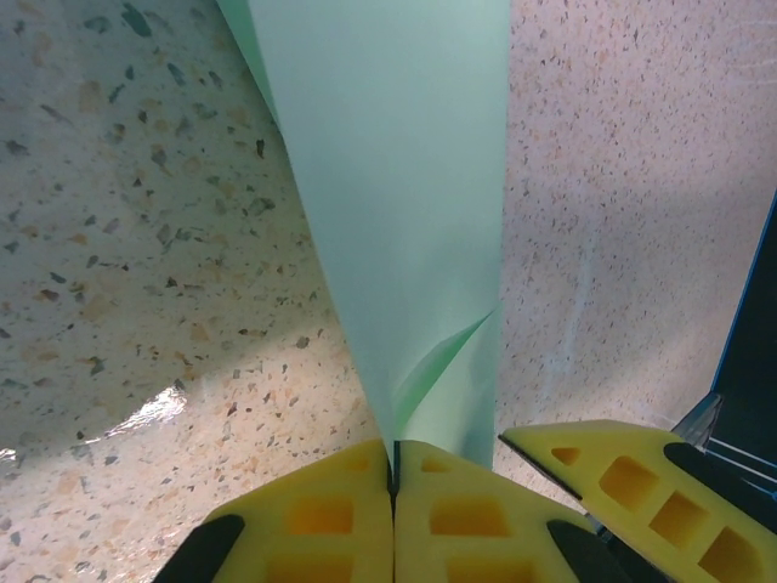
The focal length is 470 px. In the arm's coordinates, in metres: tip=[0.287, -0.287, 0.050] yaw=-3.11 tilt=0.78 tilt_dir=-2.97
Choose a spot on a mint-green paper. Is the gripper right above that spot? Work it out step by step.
Mint-green paper: pixel (384, 91)
Going straight down, the gripper lands at: (286, 384)
Gap right in the image ≈ 0.034 m
Gap up in the image ≈ 0.069 m
Image right, in the arm's axes = (cos(yaw), sin(yaw)) = (cos(-3.11), sin(-3.11)) = (-1.000, -0.032)
Image up, in the arm's axes = (-sin(yaw), cos(yaw)) = (0.032, -1.000)
Move = gap right * image right + gap up * image up = 0.034 * (-1.000, -0.032) + 0.069 * (0.032, -1.000) = (-0.032, -0.070) m
Target = tip + move = (0.287, -0.287) + (-0.032, -0.070) = (0.255, -0.357) m
Length of the move = sqrt((-0.032)^2 + (-0.070)^2) = 0.077 m
Lined up (within 0.02 m)? 0.077 >= 0.02, so no
